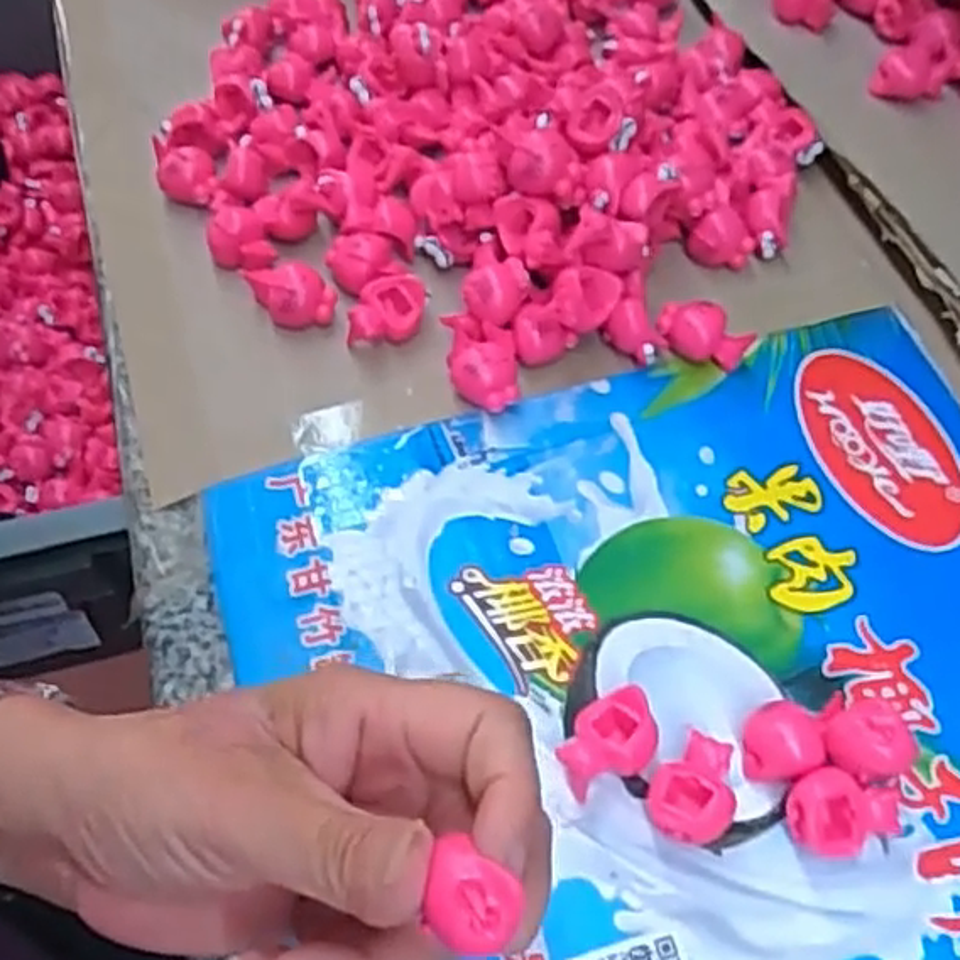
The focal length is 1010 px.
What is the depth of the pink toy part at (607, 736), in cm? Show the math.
Endpoints: (561, 763), (654, 718)
Physical span ≈ 3.3 cm
Span in the image = sqrt((654 - 561)^2 + (763 - 718)^2) = 103 px
Depth = focal length * physical span / span in the image = 1010 * 3.3 / 103 = 32.4 cm
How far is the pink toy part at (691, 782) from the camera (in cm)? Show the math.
Endpoints: (696, 731), (696, 845)
Physical span ≈ 3.5 cm
Span in the image = 845 - 731 = 114 px
Depth = focal length * physical span / span in the image = 1010 * 3.5 / 114 = 31.0 cm
